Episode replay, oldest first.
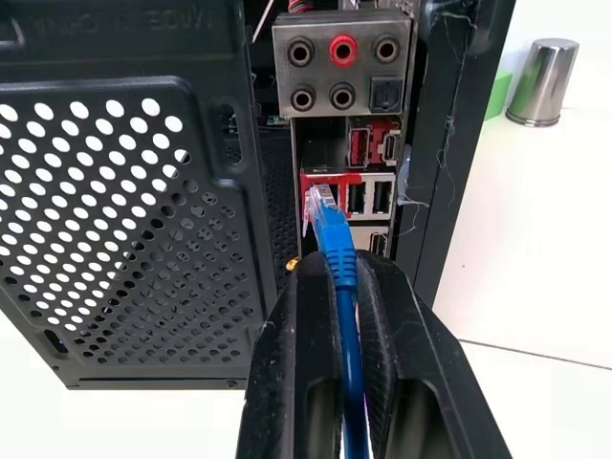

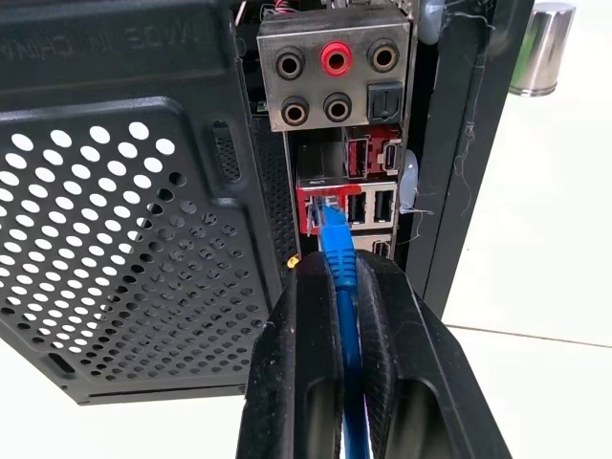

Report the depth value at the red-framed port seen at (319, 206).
12.5 cm.

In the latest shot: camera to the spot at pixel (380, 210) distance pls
13.0 cm.

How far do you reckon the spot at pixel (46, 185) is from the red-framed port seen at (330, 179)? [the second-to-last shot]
9.7 cm.

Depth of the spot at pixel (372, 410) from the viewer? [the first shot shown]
6.8 cm.

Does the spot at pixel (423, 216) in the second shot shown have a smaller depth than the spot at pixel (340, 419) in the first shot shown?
No.

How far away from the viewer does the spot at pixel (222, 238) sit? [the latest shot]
13.0 cm.

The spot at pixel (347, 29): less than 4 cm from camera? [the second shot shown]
No.

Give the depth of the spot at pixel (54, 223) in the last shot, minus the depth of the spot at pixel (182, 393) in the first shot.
-8.8 cm.

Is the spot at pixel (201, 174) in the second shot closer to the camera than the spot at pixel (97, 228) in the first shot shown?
Yes.

